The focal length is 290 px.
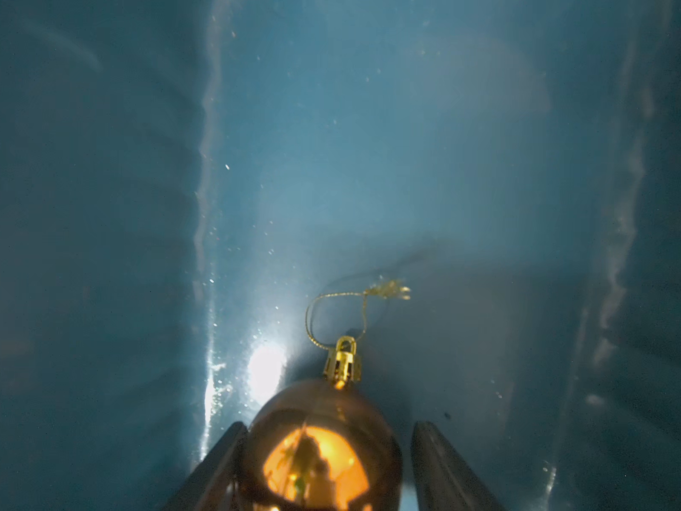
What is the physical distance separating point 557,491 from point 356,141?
13.2 cm

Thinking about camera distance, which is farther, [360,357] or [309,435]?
[360,357]

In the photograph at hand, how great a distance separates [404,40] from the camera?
10.1 cm

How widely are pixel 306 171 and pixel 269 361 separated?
0.071m

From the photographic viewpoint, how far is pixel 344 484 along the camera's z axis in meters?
0.074

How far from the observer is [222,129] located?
0.110 m

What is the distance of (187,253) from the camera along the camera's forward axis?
10.9cm

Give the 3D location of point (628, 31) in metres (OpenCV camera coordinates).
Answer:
(0.084, -0.061, 0.090)

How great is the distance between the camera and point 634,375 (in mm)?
87

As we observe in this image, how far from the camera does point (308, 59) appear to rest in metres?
0.106

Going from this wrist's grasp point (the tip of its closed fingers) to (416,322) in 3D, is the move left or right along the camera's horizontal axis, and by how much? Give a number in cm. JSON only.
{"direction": "right", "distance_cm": 3.1}

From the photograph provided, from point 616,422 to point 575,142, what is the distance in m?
0.082

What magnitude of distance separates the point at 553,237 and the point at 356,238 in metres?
0.064

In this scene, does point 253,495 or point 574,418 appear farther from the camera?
point 574,418

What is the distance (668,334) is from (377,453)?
8.7 cm

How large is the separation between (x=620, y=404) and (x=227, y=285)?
13.8cm

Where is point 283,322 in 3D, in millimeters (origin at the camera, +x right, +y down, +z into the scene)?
(-23, 25, 112)

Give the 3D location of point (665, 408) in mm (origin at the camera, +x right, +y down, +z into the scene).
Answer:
(90, 39, 81)

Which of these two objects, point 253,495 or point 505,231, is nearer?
point 253,495

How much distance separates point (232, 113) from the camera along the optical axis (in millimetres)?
110

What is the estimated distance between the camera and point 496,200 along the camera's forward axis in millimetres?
99

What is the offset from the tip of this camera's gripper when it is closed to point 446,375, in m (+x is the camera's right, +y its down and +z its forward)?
(0.042, -0.015, 0.011)

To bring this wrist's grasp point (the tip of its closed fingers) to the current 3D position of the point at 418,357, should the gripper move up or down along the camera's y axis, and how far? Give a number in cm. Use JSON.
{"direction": "up", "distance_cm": 2.1}

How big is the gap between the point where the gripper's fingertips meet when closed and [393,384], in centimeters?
2.9

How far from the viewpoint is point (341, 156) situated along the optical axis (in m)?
0.106
